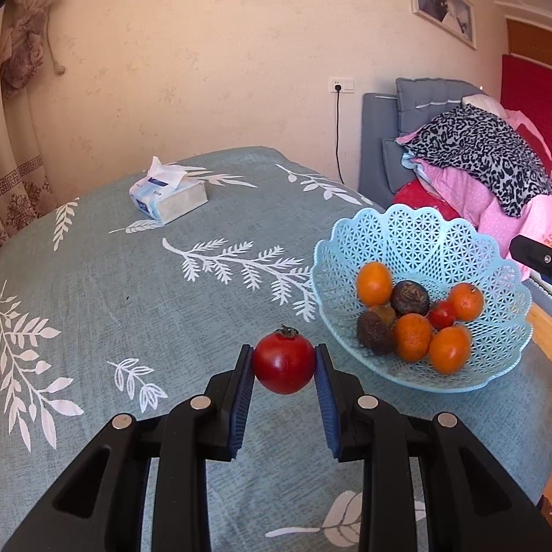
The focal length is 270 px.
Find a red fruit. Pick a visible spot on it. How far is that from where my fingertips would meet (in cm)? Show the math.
Where the fingertips would meet: pixel (283, 353), depth ≈ 13.1 cm
Red fruit: pixel (282, 357), depth ≈ 10.7 cm
Ahead = object depth - fingertip depth = 10.7 - 13.1 = -2.4 cm
Right of the fingertips ≈ 0.0 cm
Down from the fingertips ≈ -0.5 cm
Distance = sqrt(ahead^2 + right^2 + down^2) = sqrt((-2.4)^2 + 0.0^2 + (-0.5)^2) = 2.5 cm
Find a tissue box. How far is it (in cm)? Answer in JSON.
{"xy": [163, 203], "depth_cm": 35.3}
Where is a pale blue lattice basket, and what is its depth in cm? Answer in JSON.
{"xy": [438, 254], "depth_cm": 26.8}
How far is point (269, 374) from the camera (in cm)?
10.9
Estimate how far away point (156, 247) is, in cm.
33.0
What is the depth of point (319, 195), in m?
0.41
